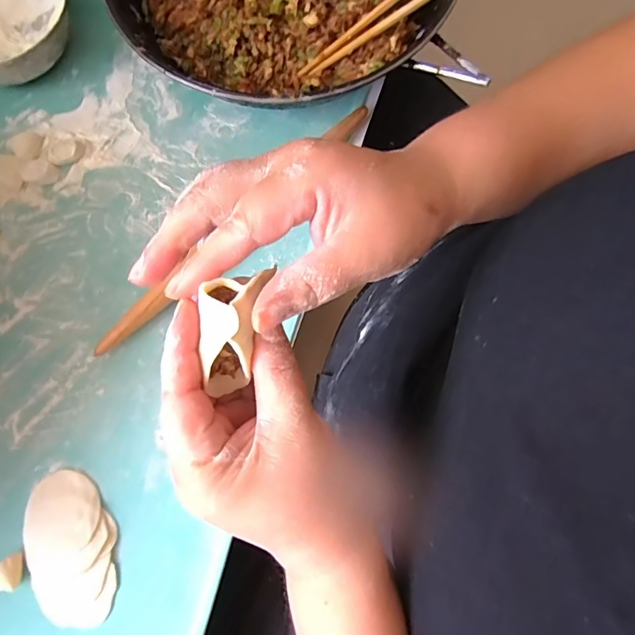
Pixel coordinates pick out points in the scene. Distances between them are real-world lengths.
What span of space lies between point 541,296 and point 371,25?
12.90 inches

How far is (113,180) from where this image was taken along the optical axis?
1.424ft

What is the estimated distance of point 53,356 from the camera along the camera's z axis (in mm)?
393

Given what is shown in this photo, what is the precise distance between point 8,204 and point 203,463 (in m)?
0.384

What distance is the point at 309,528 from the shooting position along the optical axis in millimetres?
182

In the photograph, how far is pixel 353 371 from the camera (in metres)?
0.356

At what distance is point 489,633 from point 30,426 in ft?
1.205

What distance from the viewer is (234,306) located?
0.186m

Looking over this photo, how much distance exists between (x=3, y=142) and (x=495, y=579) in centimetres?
53.2

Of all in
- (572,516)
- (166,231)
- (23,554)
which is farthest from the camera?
(23,554)

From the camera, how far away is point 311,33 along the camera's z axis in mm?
406

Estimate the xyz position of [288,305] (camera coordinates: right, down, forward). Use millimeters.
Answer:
(-12, -5, 185)

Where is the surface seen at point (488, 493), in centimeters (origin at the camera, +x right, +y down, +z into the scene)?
(6.5, 6.7, 18.5)

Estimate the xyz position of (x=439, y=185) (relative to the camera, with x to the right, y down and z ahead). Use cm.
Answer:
(5.2, -5.7, 20.4)

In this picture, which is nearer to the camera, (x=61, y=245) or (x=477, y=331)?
(x=477, y=331)

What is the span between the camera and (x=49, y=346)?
0.395 metres

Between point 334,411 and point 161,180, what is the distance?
271mm

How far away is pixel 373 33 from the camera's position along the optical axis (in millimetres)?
399

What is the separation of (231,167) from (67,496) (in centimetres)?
31.6

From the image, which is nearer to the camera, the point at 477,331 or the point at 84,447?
the point at 477,331

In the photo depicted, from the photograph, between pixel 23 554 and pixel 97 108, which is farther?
pixel 97 108

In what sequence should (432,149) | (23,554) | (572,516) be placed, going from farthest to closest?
(23,554)
(432,149)
(572,516)

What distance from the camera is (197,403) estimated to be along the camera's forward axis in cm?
18.3
